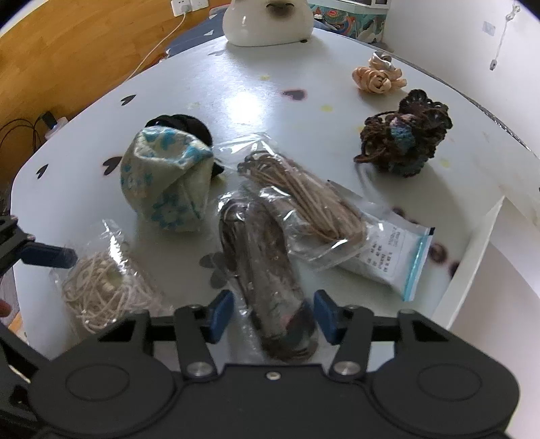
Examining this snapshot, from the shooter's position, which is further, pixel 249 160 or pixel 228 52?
pixel 228 52

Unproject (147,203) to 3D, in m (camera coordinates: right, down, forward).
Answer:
(-0.092, -0.022, 0.164)

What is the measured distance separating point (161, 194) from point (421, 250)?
0.20m

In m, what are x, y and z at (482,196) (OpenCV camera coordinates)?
(0.238, -0.044, 0.214)

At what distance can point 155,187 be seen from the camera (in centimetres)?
15.8

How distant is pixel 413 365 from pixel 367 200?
18.1 cm

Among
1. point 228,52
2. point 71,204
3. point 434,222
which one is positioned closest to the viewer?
point 434,222

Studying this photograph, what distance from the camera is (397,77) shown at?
276 millimetres

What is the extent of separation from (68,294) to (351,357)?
0.639ft

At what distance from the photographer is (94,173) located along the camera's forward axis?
24.8cm

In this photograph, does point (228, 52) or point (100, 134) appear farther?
point (228, 52)

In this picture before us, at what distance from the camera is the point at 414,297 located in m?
0.17

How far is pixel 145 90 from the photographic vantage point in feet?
1.09

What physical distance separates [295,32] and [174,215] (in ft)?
1.36

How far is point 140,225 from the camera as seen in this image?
0.690 ft

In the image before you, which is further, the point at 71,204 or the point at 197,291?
the point at 71,204

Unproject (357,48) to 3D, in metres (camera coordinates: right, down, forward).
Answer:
(0.161, -0.367, 0.377)

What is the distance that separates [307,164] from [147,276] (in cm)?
17.3

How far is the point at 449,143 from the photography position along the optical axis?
0.25 metres

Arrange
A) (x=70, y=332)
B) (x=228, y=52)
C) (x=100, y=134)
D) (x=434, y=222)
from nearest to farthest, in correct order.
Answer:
1. (x=70, y=332)
2. (x=434, y=222)
3. (x=100, y=134)
4. (x=228, y=52)

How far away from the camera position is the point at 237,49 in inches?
15.00

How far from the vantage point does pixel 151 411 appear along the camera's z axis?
0.123 feet

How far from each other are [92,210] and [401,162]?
1.028 feet
